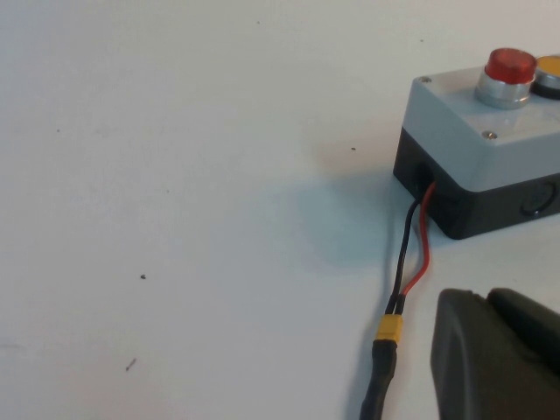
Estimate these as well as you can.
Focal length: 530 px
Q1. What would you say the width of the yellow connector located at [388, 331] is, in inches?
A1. 0.4

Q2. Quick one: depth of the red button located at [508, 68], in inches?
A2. 10.5

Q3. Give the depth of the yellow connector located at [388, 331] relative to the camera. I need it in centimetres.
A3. 25.5

